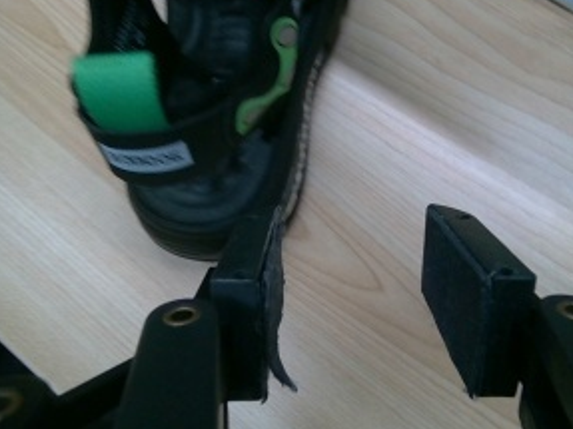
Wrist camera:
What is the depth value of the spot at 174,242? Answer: In camera coordinates, the spot at 174,242 has a depth of 0.171 meters.
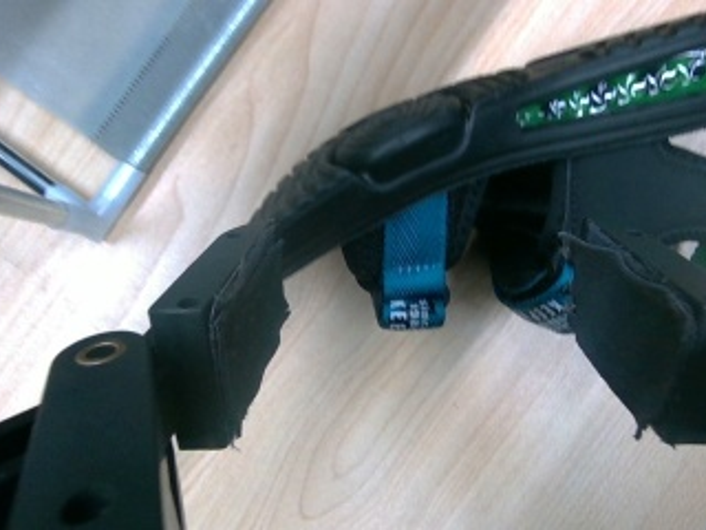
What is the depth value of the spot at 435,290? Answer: In camera coordinates, the spot at 435,290 has a depth of 0.148 meters.
